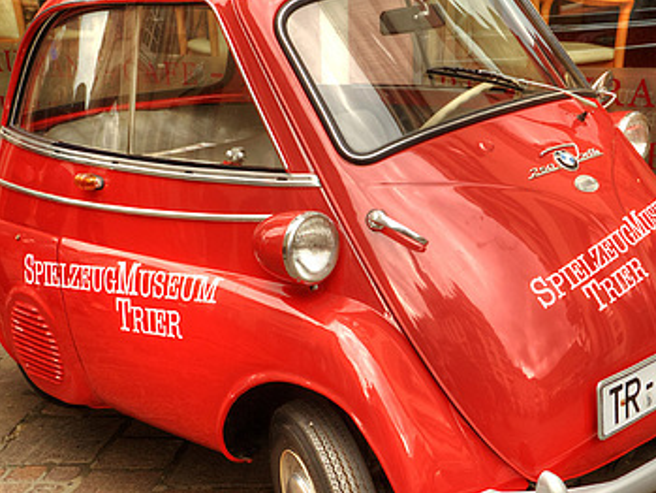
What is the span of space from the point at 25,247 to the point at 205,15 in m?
1.15

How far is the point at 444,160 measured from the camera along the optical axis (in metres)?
2.98

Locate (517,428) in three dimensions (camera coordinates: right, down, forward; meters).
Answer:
(0.50, 0.48, 2.68)

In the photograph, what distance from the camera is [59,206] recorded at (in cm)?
369

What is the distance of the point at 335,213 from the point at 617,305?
840mm

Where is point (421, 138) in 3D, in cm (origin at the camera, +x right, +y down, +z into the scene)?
(28, -32, 302)

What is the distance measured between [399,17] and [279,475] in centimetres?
149

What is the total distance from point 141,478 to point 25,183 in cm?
118

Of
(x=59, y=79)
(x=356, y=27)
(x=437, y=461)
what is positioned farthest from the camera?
(x=59, y=79)

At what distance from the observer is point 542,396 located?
2694 millimetres

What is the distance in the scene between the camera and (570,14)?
567cm

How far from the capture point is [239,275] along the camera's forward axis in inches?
121

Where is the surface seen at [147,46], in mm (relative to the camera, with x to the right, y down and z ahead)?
(-610, -678, 3501)

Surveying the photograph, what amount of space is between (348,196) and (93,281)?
42.0 inches

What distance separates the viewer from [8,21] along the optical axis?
734 centimetres

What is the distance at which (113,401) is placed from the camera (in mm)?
3580

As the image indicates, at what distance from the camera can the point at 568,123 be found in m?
3.31

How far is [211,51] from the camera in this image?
10.8 ft

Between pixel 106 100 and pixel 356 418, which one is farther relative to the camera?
pixel 106 100

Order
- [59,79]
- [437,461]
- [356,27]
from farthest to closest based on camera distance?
[59,79] > [356,27] > [437,461]

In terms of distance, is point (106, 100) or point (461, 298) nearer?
point (461, 298)

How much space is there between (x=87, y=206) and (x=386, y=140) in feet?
3.79

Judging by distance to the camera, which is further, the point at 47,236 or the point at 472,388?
the point at 47,236
